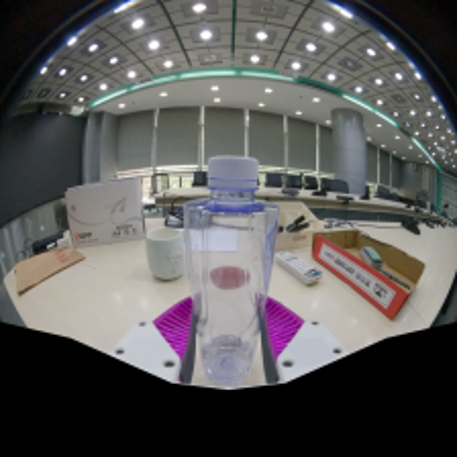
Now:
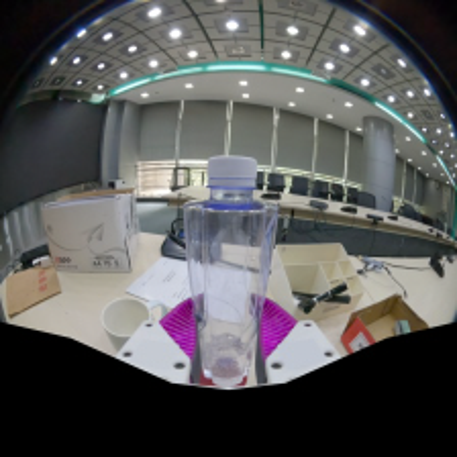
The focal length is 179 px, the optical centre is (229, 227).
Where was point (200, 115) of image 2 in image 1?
[175, 121]
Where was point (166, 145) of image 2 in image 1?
[143, 154]
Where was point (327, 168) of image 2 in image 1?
[299, 162]
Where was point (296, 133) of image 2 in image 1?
[267, 132]
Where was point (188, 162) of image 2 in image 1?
[165, 168]
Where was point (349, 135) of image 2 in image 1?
[319, 129]
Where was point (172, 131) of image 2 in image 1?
[148, 139]
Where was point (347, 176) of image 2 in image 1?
[320, 168]
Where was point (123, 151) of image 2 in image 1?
[103, 162]
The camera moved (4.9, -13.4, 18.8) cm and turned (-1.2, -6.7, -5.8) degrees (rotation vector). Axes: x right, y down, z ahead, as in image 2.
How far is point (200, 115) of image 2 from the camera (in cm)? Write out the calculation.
Same point in image 1: (175, 121)
Lens distortion: too large to triangulate
Depth by eye ≈ 430.2 cm
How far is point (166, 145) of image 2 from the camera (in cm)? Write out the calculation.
Same point in image 1: (143, 154)
Lens distortion: too large to triangulate
Depth by eye ≈ 457.1 cm
